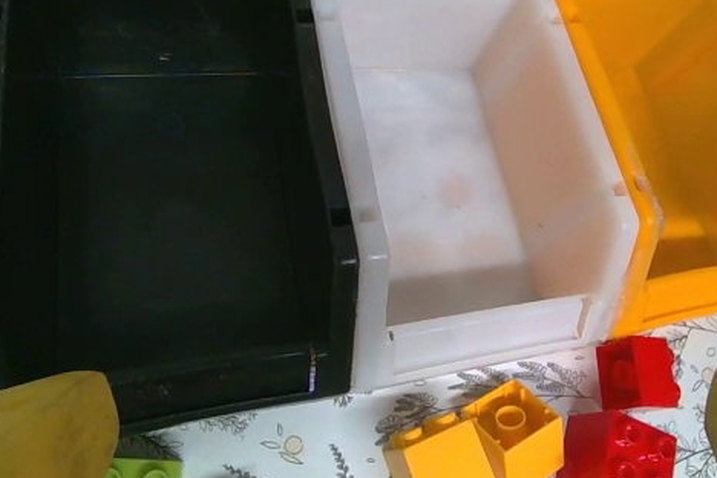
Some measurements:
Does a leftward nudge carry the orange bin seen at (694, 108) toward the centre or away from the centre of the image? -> toward the centre
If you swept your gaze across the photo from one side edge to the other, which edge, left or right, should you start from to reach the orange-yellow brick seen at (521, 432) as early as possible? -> right
